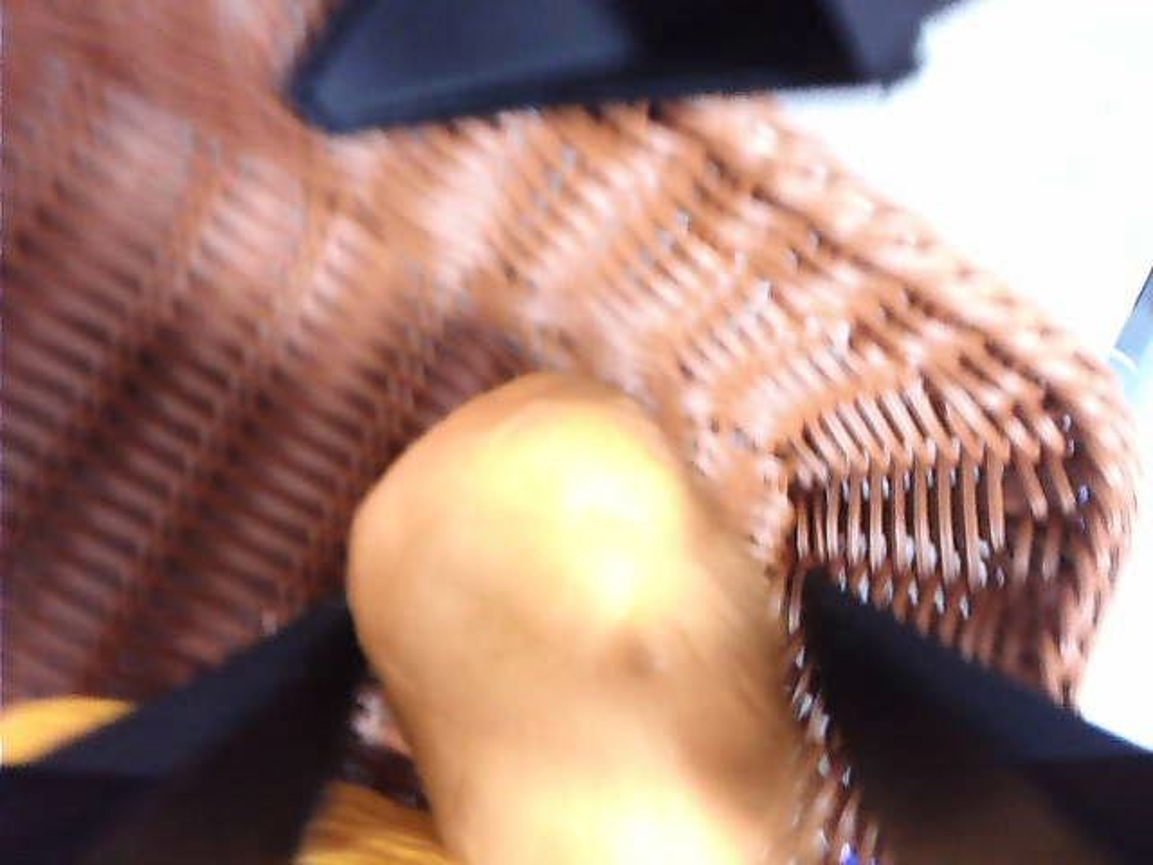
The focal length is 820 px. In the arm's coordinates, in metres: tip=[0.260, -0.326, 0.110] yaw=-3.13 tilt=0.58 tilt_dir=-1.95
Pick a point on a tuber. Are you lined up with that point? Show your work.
Tuber: at (577, 615)
Where the gripper would land: (589, 599)
Offset right in the picture: about -0.011 m
Offset up in the picture: about -0.001 m
Picture right, in the arm's axes = (cos(yaw), sin(yaw)) = (cos(-3.13), sin(-3.13)) = (-1.000, -0.012)
Picture up, in the arm's axes = (-sin(yaw), cos(yaw)) = (0.012, -1.000)
Move = offset right * picture right + offset up * picture up = -0.011 * (-1.000, -0.012) + (-0.001) * (0.012, -1.000) = (0.011, 0.001) m
Goal = tip + move = (0.260, -0.326) + (0.011, 0.001) = (0.271, -0.325) m
Length of the move = sqrt(0.011^2 + 0.001^2) = 0.011 m
Lined up (within 0.02 m)? 0.011 < 0.02, so yes
